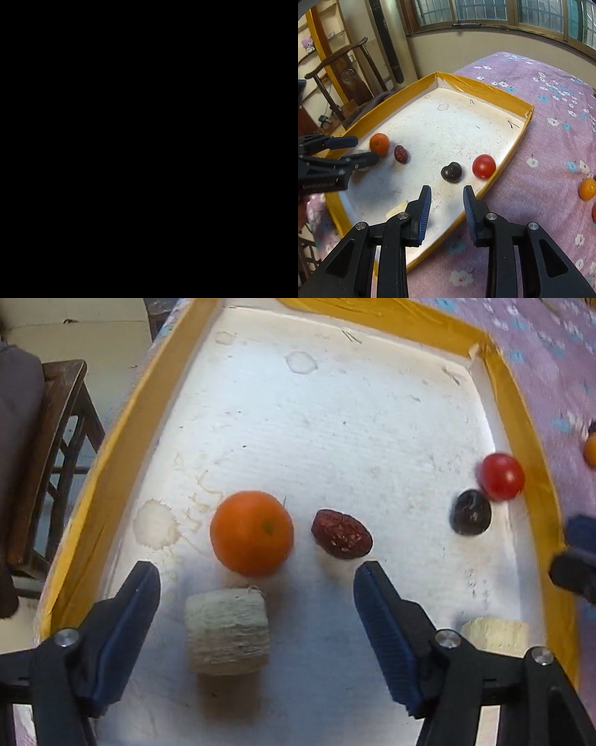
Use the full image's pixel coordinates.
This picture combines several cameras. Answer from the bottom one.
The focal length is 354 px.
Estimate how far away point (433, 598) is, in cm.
15.4
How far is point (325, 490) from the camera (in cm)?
18.1
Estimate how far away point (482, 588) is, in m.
0.157
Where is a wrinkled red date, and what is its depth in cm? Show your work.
Location: (342, 533)
Edges: (334, 557), (348, 514)
Span in the image = √((348 - 334)² + (557 - 514)²) = 45 px
Physical span ≈ 2.0 cm
Depth = focal length × physical span / span in the image = 354 × 2.0 / 45 = 15.7 cm
